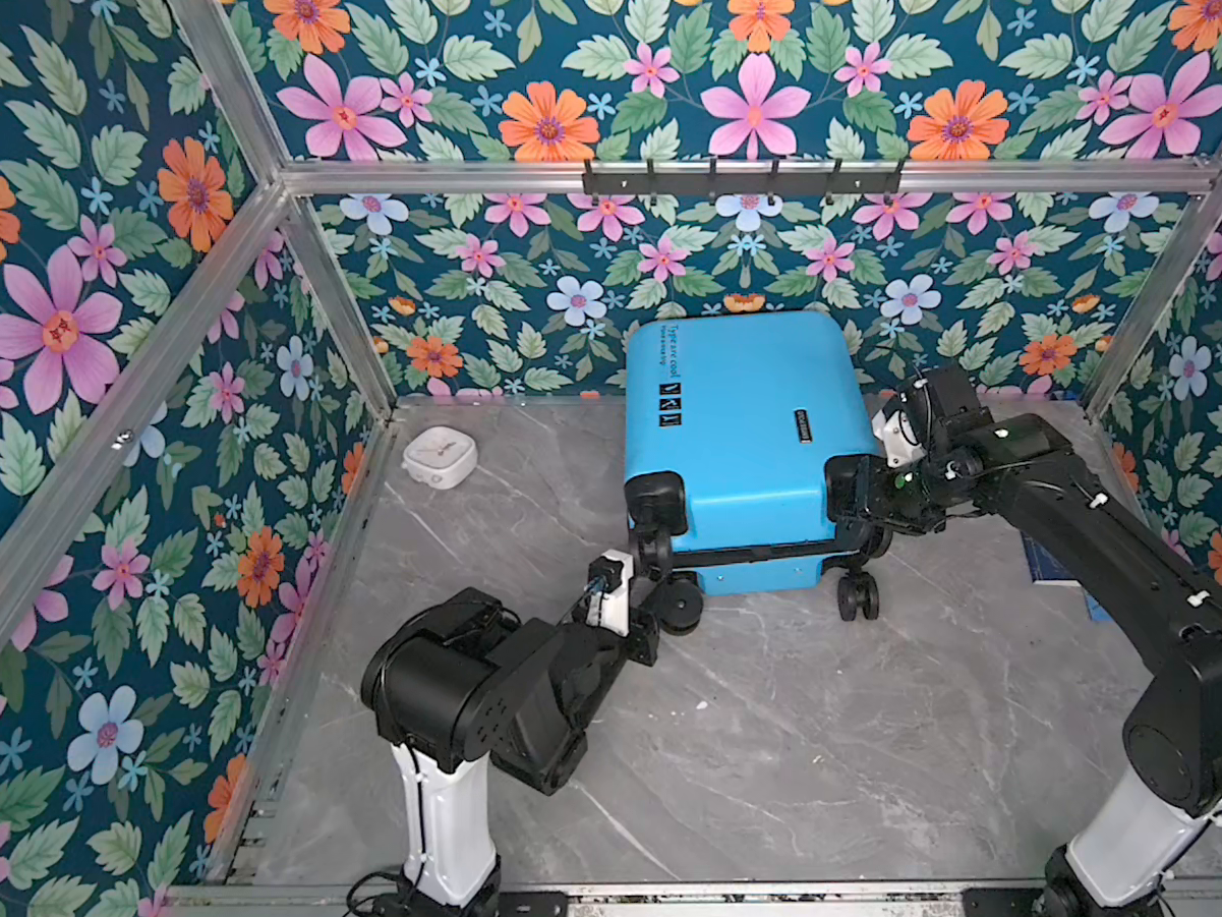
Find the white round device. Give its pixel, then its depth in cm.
(442, 458), 110.3 cm
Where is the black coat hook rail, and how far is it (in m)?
(837, 181), 0.927 m
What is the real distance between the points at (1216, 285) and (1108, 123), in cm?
27.0
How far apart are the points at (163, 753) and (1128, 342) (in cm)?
136.0
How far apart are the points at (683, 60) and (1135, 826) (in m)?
0.86
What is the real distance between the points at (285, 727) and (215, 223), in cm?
60.5
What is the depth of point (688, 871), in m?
0.79
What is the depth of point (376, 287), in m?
1.09
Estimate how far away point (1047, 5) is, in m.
0.81
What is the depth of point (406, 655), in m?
0.53
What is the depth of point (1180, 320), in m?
1.06
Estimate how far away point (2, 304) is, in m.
0.60
